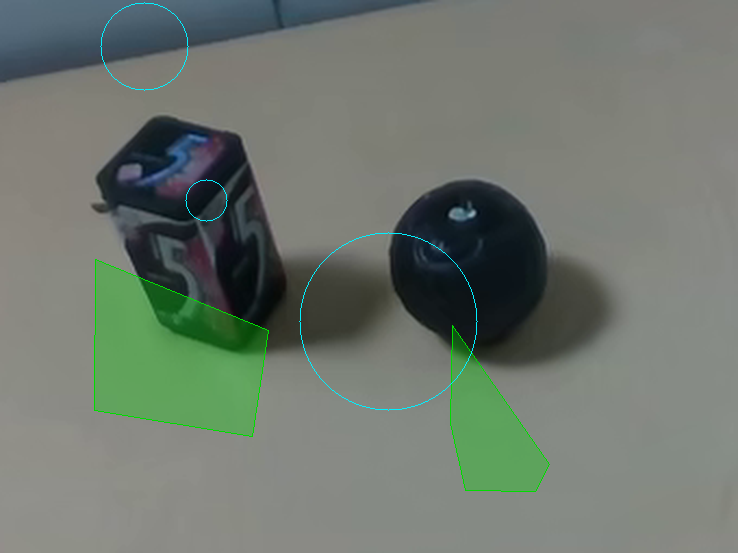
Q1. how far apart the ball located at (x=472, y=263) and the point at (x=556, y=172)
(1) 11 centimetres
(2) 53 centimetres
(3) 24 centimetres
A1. (1)

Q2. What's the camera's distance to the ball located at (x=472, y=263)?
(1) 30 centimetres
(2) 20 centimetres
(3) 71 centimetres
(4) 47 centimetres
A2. (4)

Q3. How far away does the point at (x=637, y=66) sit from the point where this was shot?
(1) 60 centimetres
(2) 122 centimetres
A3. (1)

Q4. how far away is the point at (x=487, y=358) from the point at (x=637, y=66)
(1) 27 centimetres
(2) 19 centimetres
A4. (2)

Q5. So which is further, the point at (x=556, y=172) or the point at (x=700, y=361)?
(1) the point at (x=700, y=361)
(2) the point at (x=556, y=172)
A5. (2)

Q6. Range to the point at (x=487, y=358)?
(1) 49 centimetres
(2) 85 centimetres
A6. (1)

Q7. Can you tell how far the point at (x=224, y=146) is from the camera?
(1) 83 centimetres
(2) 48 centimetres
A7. (2)

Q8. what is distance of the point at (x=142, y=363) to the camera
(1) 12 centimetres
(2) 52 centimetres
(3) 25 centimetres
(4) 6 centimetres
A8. (2)

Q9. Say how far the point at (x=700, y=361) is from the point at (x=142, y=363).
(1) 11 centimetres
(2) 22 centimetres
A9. (2)

